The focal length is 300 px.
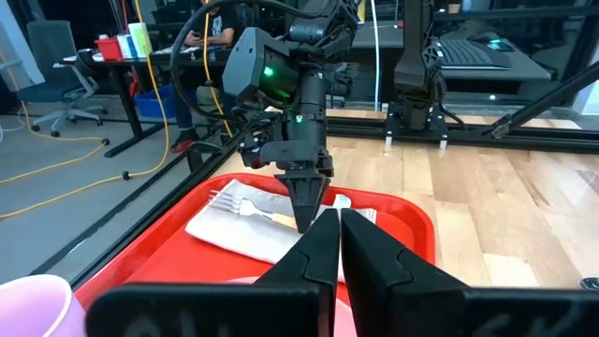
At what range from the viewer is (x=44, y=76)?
296.4 cm

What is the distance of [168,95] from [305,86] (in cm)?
245.8

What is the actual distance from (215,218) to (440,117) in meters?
0.496

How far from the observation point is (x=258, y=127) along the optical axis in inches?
15.18

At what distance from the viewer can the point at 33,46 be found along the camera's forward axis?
2.890 m

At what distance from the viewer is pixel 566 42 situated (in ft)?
9.634

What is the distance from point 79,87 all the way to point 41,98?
320 millimetres

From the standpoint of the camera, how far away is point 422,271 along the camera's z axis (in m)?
0.063

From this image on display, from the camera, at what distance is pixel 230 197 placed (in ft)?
1.476

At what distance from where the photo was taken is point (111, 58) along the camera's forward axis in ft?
6.530

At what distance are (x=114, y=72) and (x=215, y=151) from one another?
2391mm

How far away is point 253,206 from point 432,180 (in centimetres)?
29.4

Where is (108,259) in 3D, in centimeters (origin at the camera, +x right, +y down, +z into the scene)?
(-22.5, 10.2, 34.7)

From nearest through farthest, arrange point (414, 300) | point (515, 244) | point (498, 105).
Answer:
point (414, 300) < point (515, 244) < point (498, 105)

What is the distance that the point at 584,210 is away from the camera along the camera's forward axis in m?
0.416

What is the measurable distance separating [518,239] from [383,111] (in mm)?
445

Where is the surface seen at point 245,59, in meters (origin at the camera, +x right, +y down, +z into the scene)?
(-0.061, -0.121, 0.327)

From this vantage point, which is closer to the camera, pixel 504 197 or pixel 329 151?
pixel 504 197

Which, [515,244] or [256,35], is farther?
[515,244]

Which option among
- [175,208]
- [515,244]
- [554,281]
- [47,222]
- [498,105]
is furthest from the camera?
[47,222]

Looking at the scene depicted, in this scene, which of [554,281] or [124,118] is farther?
[124,118]

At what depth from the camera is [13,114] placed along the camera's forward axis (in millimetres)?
3337

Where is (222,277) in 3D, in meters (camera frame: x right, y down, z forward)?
(-0.091, 0.121, 0.345)
